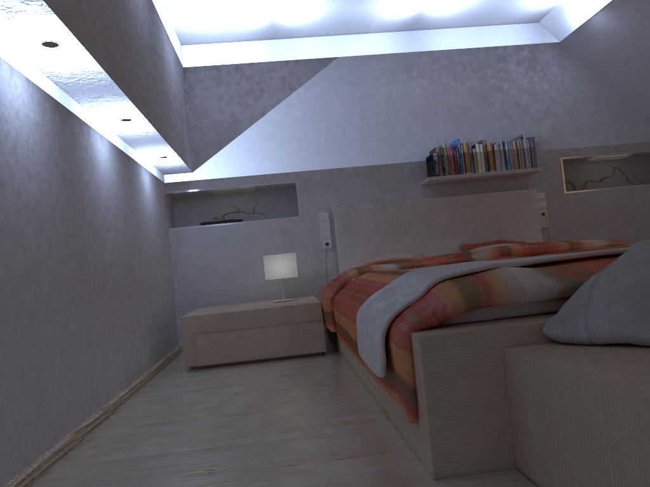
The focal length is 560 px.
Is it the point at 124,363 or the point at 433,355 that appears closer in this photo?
the point at 433,355

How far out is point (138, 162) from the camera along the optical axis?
3526mm

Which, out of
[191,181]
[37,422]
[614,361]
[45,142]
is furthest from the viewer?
[191,181]

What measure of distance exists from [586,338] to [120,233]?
93.0 inches

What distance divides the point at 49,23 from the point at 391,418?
1666mm

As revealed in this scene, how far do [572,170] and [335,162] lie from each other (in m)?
2.16

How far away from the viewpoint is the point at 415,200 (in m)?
4.42

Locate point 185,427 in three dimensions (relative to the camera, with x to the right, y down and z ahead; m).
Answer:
(-0.53, 0.69, 2.13)

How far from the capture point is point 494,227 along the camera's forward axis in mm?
4468

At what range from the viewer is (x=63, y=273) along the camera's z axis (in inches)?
83.1

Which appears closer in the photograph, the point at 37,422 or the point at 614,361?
the point at 614,361

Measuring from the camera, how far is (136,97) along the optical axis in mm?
2626

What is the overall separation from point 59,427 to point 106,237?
102cm

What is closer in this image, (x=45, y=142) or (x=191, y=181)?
(x=45, y=142)

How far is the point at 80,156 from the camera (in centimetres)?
244

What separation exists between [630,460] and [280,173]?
3.72 meters

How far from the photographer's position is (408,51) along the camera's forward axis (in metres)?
4.58

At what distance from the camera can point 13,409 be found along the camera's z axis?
5.34 ft

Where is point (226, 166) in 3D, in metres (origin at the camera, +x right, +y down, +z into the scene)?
(-0.77, -0.60, 4.41)

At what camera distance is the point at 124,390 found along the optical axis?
2722 millimetres

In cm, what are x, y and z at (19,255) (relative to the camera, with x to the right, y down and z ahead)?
(-96, 4, 177)

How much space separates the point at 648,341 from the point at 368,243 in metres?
3.17

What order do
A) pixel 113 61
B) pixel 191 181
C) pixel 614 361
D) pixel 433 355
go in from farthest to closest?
pixel 191 181 → pixel 113 61 → pixel 433 355 → pixel 614 361
